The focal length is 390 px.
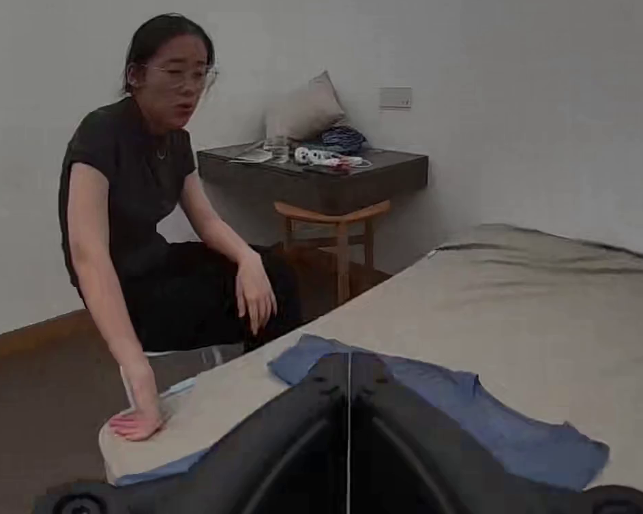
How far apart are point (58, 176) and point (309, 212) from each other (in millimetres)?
1113

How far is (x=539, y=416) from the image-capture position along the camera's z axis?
568 millimetres

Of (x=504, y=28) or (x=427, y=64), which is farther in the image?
(x=427, y=64)

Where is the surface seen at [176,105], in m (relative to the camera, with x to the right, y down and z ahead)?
(-0.306, -0.304, 0.727)

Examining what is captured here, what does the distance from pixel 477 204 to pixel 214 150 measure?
1.282 metres

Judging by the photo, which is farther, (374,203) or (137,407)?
(374,203)

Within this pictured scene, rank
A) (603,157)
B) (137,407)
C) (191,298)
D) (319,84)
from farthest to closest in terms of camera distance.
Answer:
(319,84) > (603,157) > (191,298) > (137,407)

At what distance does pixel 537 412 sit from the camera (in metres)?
0.579

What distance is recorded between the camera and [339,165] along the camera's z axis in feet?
4.326

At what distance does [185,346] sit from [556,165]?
134.1 cm

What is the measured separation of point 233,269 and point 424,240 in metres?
1.075

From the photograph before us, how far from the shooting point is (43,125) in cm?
129.6

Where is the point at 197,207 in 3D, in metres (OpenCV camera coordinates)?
(-0.319, -0.119, 0.957)

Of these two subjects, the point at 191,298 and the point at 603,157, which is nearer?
the point at 191,298

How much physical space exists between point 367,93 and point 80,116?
4.347 feet

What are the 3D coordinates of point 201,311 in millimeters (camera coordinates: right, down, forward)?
(-278, 131, 878)

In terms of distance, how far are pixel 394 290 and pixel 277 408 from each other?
38.16 inches

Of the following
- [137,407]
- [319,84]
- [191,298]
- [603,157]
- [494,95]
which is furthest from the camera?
[319,84]

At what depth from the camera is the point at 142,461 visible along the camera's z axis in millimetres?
529

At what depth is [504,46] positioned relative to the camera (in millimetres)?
1192

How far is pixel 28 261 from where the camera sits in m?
1.417

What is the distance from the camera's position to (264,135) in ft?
6.800

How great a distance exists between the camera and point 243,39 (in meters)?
1.795
